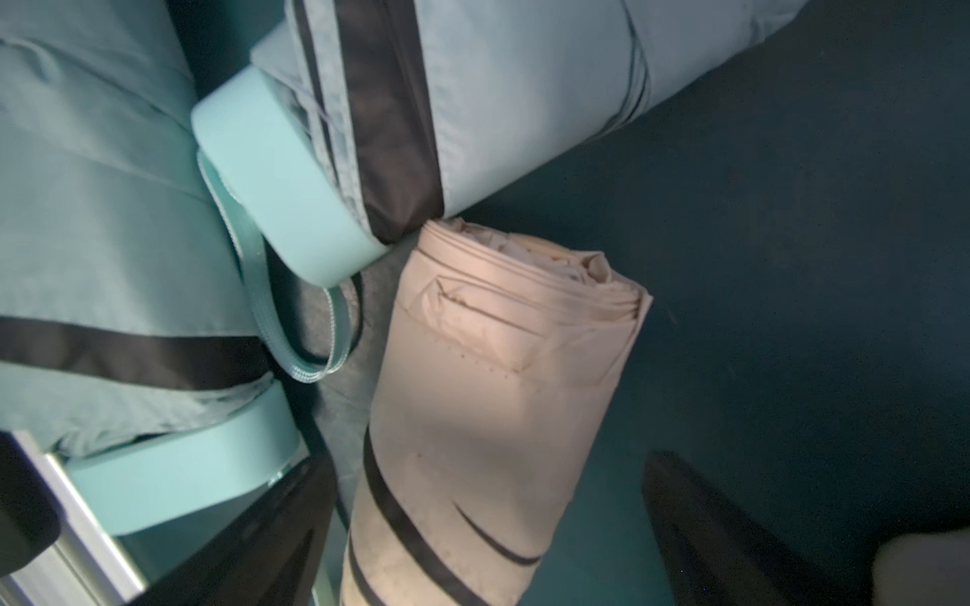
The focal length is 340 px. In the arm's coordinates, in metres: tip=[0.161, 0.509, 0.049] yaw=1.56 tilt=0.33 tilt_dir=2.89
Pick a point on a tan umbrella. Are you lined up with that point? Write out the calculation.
Tan umbrella: pixel (517, 322)
Spot straight below the gripper: (502, 485)
Offset right in the image ≈ 0.000 m
Offset up in the image ≈ 0.047 m
Image right, in the arm's axes = (cos(yaw), sin(yaw)) = (cos(1.56), sin(1.56)) = (0.011, 1.000)
Image up, in the arm's axes = (-sin(yaw), cos(yaw)) = (-1.000, 0.011)
Move = offset right * image right + offset up * image up = 0.000 * (0.011, 1.000) + 0.047 * (-1.000, 0.011) = (-0.047, 0.001) m
New position = tip + move = (0.161, 0.509) + (-0.047, 0.001) = (0.114, 0.510) m
Distance to move = sqrt((-0.047)^2 + 0.001^2) = 0.047 m
Lined up (within 0.02 m)? 0.047 >= 0.02, so no
